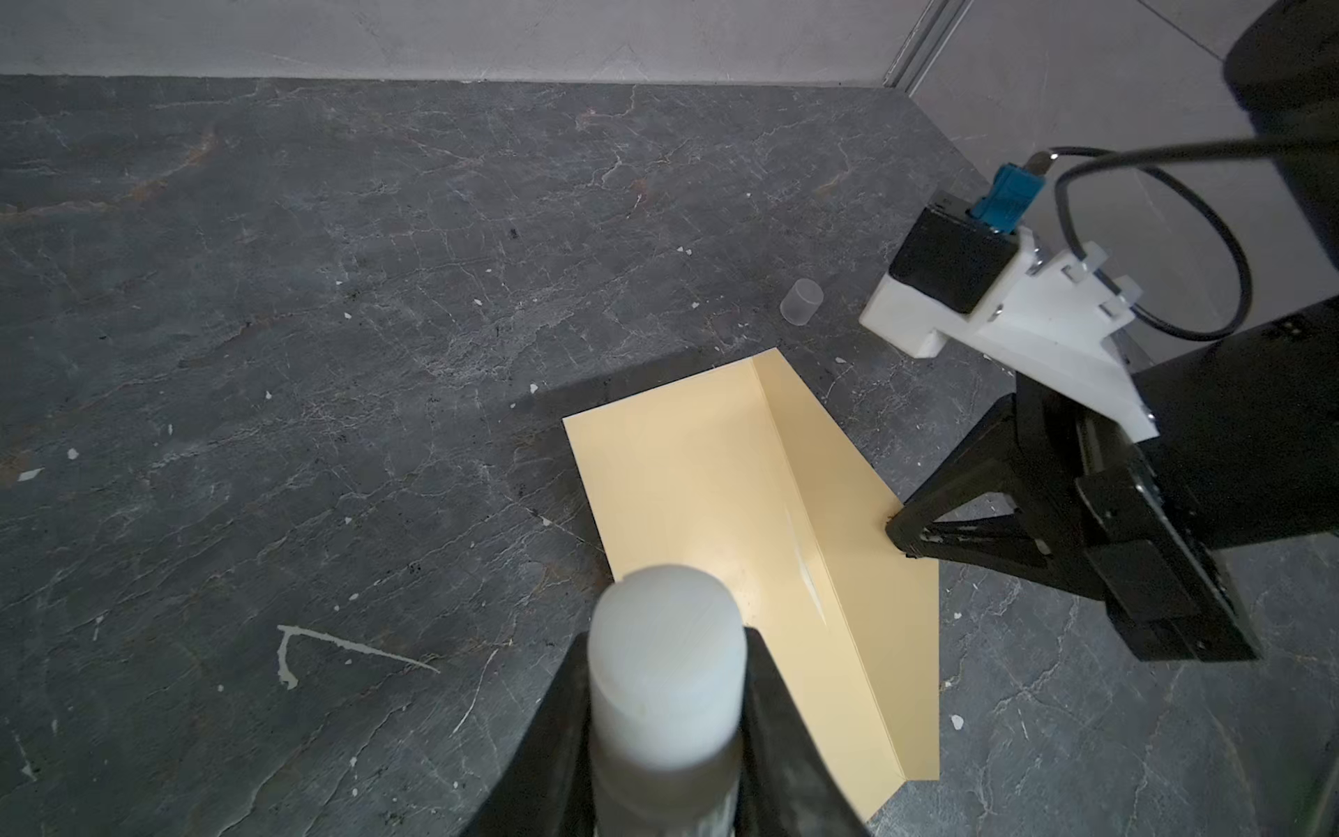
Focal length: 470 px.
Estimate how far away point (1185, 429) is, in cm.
14.3
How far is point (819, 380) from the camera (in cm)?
35.4
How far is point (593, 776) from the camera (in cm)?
7.0
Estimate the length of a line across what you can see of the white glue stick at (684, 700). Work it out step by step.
Actual size ≈ 2.2 cm
Edge pixels: (590, 700), (743, 700)
Size in the image = 743 - 590 = 153 px
